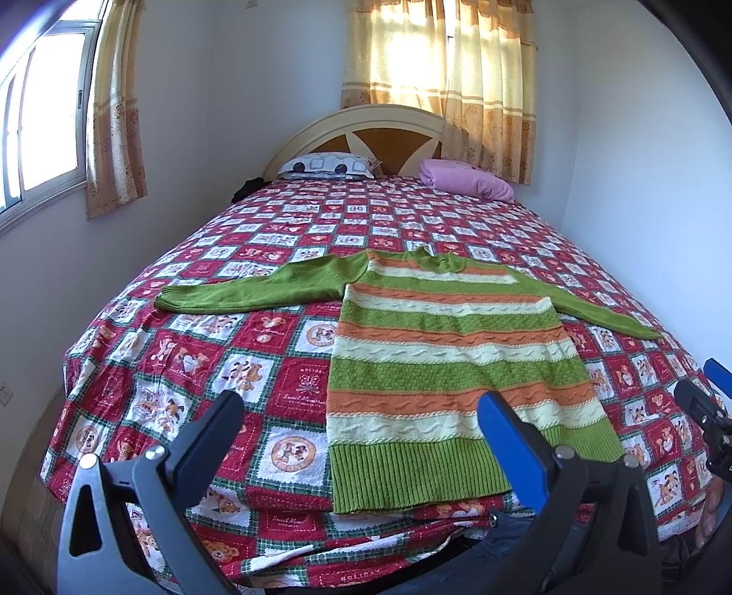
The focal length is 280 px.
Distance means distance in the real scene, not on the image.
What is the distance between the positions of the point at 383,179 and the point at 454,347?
157.8cm

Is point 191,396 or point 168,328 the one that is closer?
point 191,396

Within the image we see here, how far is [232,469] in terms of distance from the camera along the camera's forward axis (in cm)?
25.2

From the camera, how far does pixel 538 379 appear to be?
1.055ft

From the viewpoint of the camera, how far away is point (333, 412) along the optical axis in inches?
11.94

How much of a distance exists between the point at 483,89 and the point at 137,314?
2296mm

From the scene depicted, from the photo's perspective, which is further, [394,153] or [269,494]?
[394,153]

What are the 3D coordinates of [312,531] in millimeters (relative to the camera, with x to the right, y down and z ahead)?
(-45, 223, 219)

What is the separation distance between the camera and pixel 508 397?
1.039ft

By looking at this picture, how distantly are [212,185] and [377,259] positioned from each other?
1.963 metres

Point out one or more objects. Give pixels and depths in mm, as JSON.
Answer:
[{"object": "bed", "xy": [137, 321], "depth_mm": 411}]

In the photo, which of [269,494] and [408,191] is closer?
[269,494]

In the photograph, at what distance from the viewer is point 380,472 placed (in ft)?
0.812

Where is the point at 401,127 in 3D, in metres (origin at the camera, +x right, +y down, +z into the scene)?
(0.313, -1.298, 1.647)

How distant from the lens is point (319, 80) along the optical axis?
4.970ft

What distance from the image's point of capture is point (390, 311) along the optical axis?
46.8 centimetres

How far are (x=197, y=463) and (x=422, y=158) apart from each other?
6.924 feet

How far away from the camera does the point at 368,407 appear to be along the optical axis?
0.312 meters
